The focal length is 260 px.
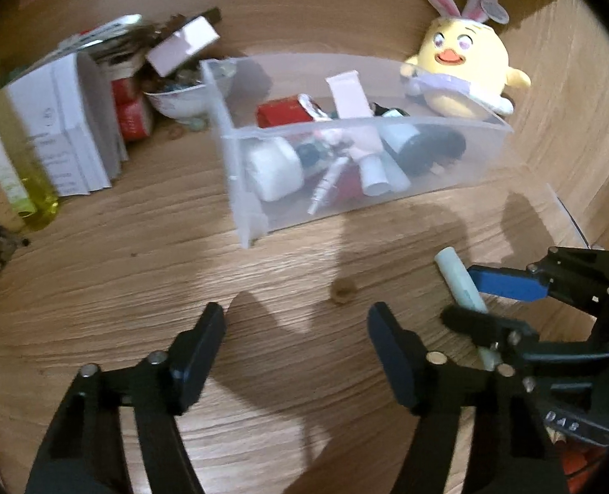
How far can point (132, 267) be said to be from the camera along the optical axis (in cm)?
13.9

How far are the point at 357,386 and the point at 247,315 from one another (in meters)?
0.068

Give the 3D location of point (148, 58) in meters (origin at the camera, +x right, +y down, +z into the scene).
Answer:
(-0.153, -0.187, 0.166)

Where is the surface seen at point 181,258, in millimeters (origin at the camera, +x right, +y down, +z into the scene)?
(-76, 7, 147)

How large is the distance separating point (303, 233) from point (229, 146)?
83 mm

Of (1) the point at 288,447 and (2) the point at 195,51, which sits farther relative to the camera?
(2) the point at 195,51

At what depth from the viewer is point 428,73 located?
9.71 inches

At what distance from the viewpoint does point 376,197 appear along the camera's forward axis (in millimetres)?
175

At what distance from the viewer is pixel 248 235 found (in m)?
0.149

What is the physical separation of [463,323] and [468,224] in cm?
10.5

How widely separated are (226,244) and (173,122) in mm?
196

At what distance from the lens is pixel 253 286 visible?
0.141 meters

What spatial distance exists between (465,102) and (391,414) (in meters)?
0.291

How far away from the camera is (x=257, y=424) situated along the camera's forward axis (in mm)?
97

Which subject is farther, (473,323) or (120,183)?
(120,183)

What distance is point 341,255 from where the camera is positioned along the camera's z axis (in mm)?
157

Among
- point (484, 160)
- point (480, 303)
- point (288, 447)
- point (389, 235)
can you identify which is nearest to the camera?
point (288, 447)

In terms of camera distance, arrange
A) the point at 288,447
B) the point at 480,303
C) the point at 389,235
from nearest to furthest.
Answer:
the point at 288,447, the point at 480,303, the point at 389,235

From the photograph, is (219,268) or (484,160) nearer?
(219,268)

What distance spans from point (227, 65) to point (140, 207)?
149mm

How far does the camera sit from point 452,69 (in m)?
0.242

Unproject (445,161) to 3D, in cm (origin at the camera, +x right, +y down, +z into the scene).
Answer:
(11.1, -6.6, 17.1)

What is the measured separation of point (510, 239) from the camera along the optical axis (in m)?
0.179
